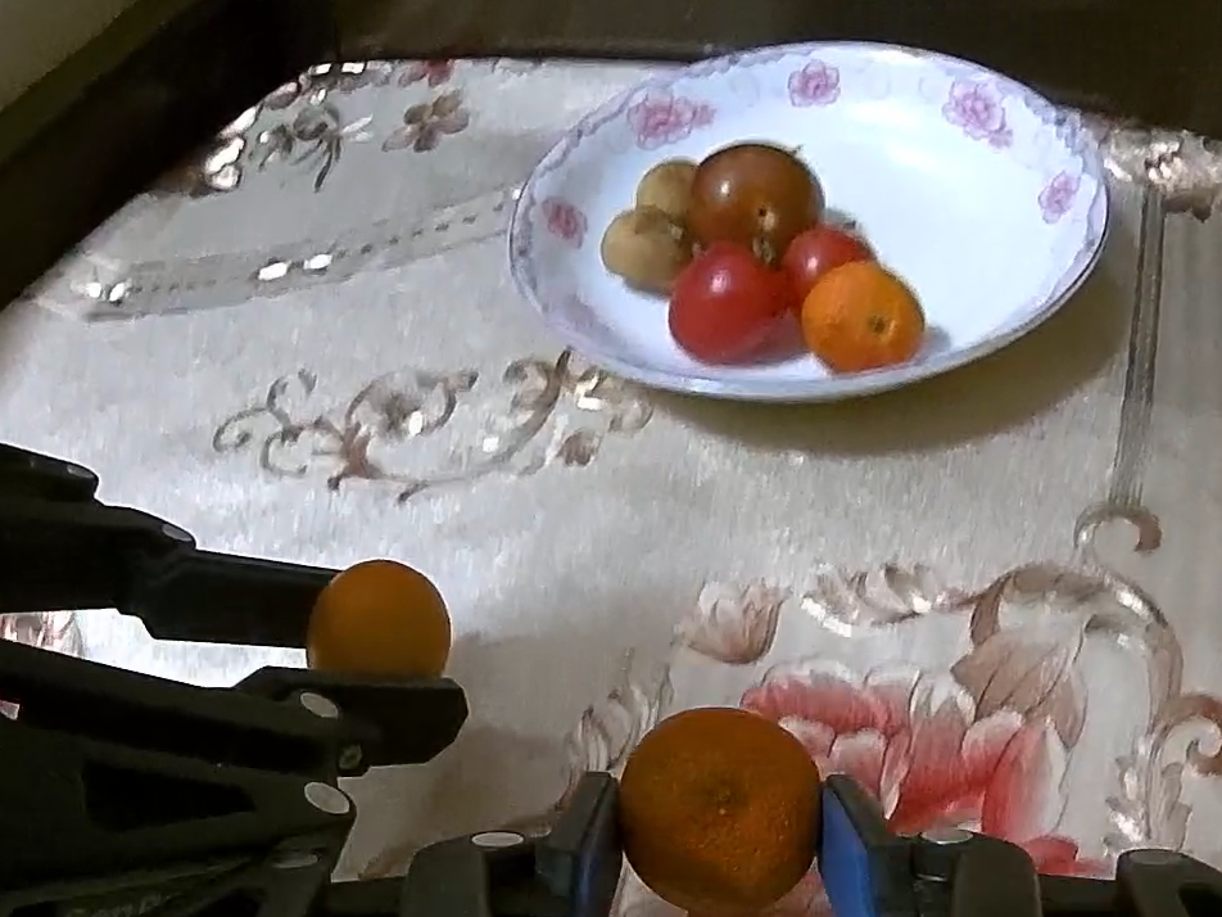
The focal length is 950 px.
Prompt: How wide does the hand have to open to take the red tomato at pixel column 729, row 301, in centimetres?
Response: I'd estimate 2.8 cm.

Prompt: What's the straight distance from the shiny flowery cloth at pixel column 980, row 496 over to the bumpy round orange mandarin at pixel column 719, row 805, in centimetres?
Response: Just about 13.7 cm.

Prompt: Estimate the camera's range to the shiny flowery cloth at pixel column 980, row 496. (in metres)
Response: 0.238 m or so.

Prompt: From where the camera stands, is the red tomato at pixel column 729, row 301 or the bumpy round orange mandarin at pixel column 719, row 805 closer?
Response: The closer one is the bumpy round orange mandarin.

